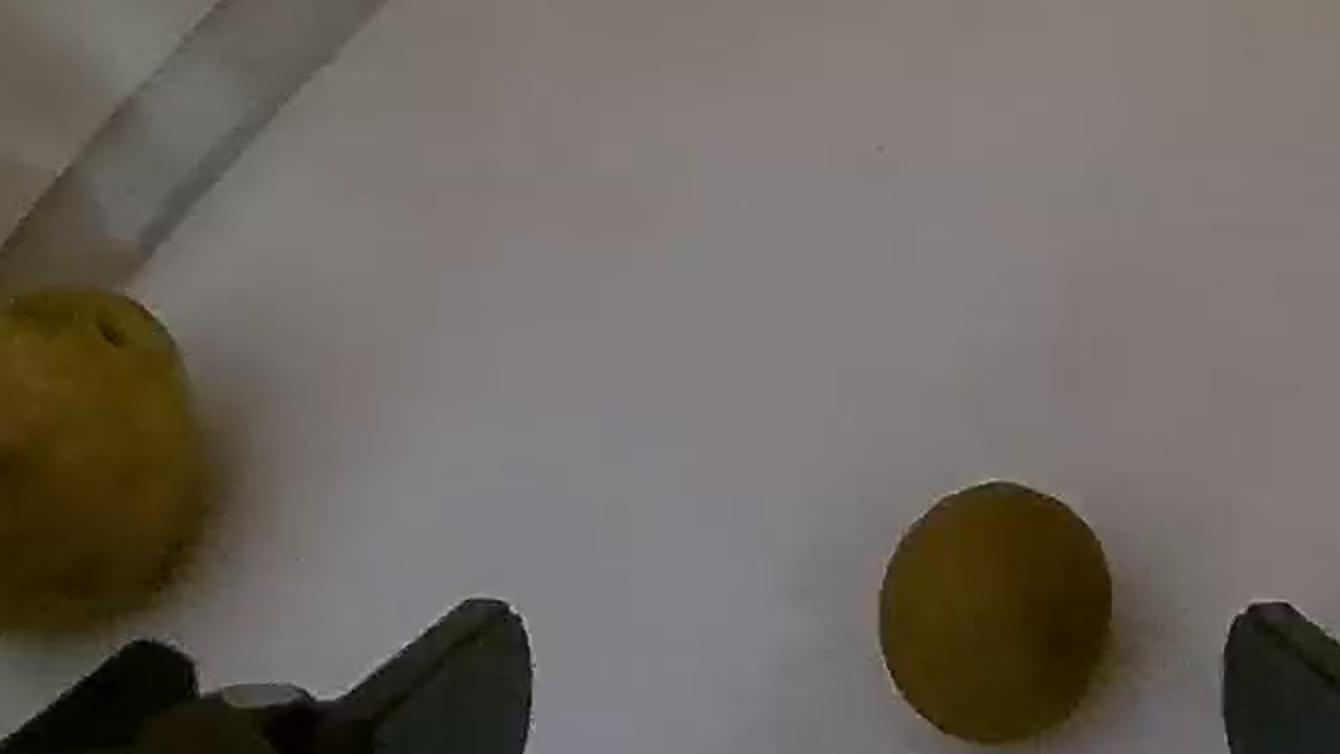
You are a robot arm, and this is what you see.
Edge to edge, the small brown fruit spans 27mm.
